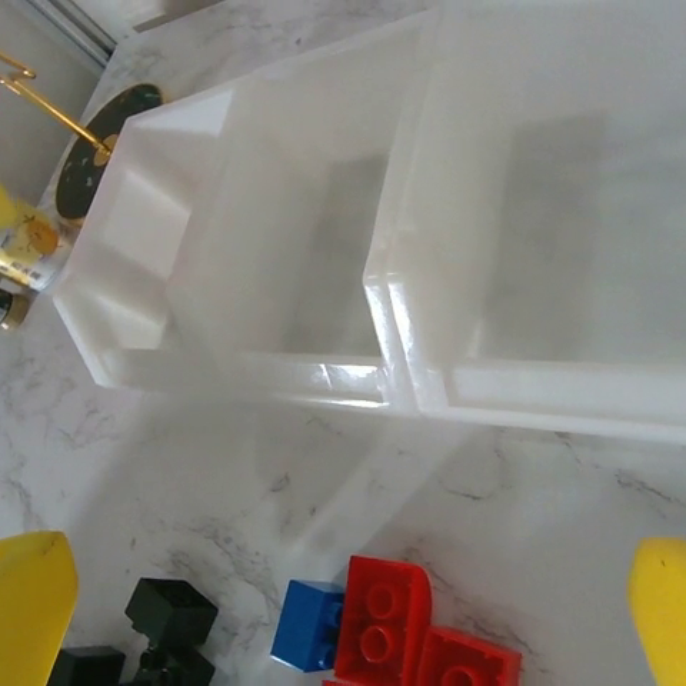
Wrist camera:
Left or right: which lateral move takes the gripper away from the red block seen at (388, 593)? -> left
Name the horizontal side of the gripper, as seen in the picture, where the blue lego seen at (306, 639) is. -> left
